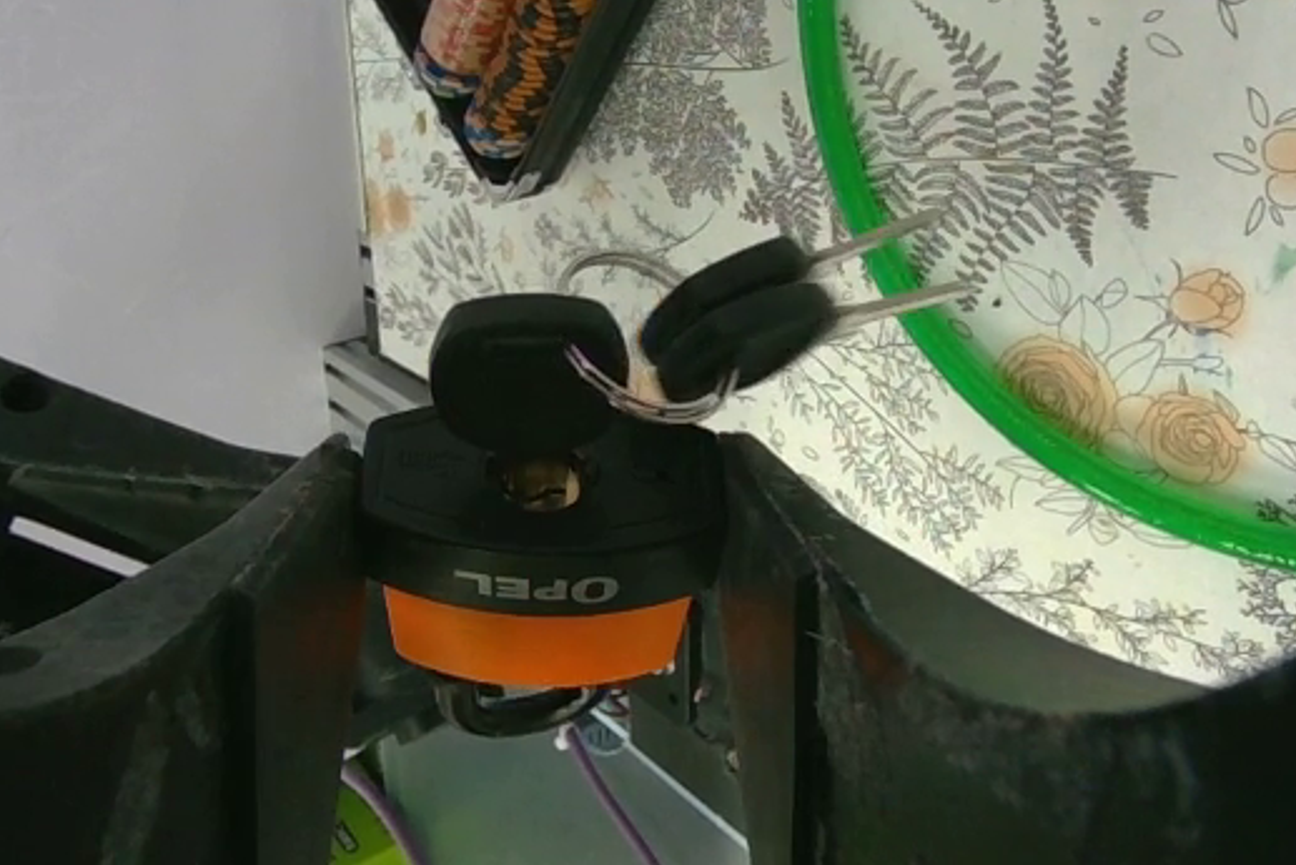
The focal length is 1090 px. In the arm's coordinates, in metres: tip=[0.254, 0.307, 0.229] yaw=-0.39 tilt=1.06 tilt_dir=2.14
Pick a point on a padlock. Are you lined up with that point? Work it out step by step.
Padlock: pixel (540, 572)
Where the gripper would land if lowered straight down: (1287, 214)
Error right in the picture ≈ 0.021 m, ignoring height (the point only appears left of the landing spot because of the viewpoint)
Error up in the picture ≈ -0.002 m
Picture right, in the arm's axes = (cos(yaw), sin(yaw)) = (cos(-0.39), sin(-0.39)) = (0.925, -0.380)
Picture up, in the arm's axes = (-sin(yaw), cos(yaw)) = (0.380, 0.925)
Move = error right × picture right + error up × picture up = 0.021 × (0.925, -0.380) + (-0.002) × (0.380, 0.925) = (0.019, -0.010) m
Goal = tip + move = (0.254, 0.307) + (0.019, -0.010) = (0.273, 0.297) m
Distance to move = √(0.019² + (-0.010)²) = 0.021 m
Lined up (within 0.02 m)? 0.021 ≥ 0.02, so no
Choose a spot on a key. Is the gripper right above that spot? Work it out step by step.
Key: pixel (497, 372)
Where the gripper would land if lowered straight down: (1287, 214)
Error right in the picture ≈ 0.013 m, ignoring height (the point only appears left of the landing spot because of the viewpoint)
Error up in the picture ≈ 0.021 m, ignoring height (the point only appears below the landing spot because of the viewpoint)
Picture right, in the arm's axes = (cos(yaw), sin(yaw)) = (cos(-0.39), sin(-0.39)) = (0.925, -0.380)
Picture up, in the arm's axes = (-sin(yaw), cos(yaw)) = (0.380, 0.925)
Move = error right × picture right + error up × picture up = 0.013 × (0.925, -0.380) + 0.021 × (0.380, 0.925) = (0.020, 0.014) m
Goal = tip + move = (0.254, 0.307) + (0.020, 0.014) = (0.274, 0.321) m
Distance to move = √(0.020² + 0.014²) = 0.024 m
Lined up (within 0.02 m)? 0.024 ≥ 0.02, so no
